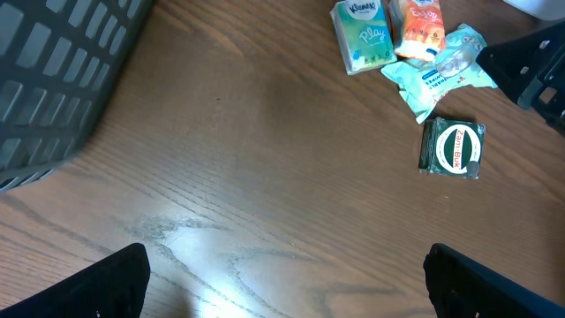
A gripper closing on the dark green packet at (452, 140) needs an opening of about 6.5 cm.
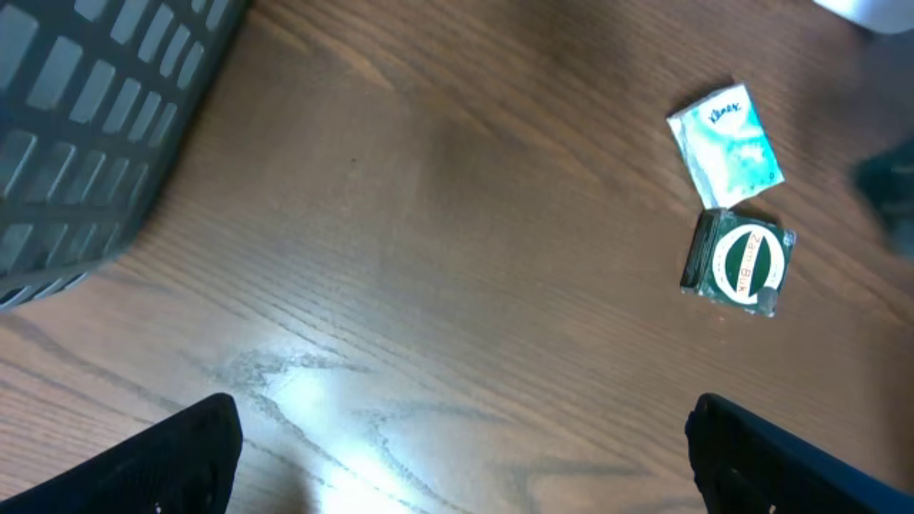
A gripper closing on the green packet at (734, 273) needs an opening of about 6.6 cm.
